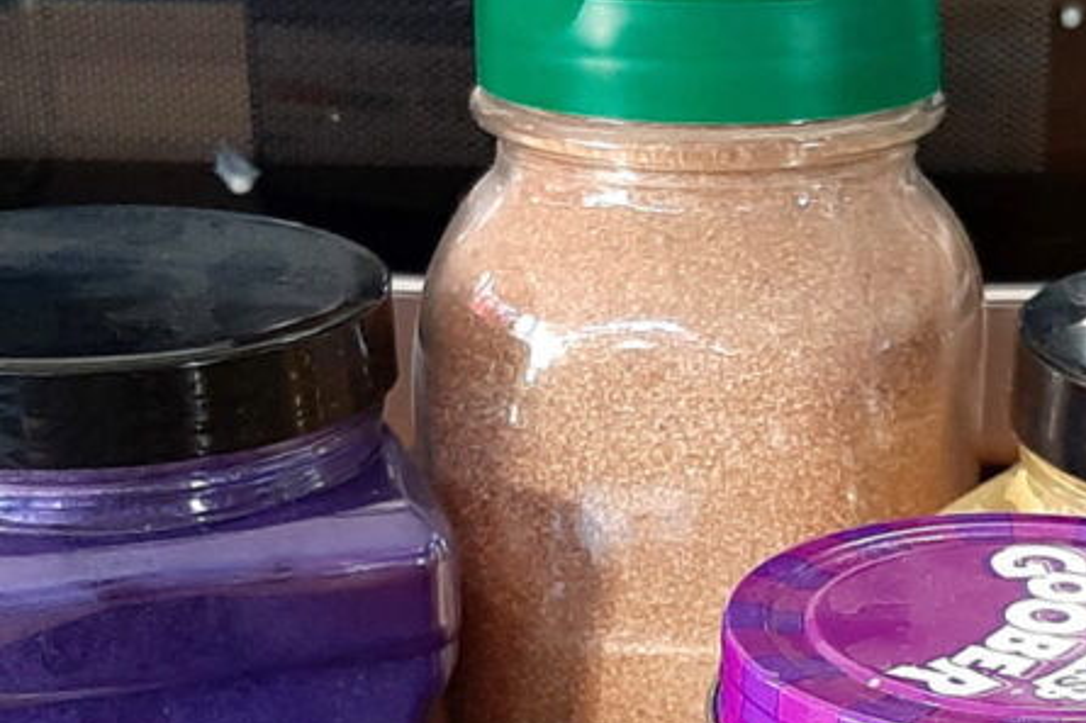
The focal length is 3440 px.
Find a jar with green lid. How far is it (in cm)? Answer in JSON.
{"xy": [680, 315], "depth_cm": 50.2}
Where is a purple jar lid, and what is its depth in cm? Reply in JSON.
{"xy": [1038, 682], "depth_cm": 40.9}
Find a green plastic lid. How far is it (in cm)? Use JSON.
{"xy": [707, 10], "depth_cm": 48.3}
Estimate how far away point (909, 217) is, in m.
0.524
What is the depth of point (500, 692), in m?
0.535
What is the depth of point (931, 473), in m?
0.528
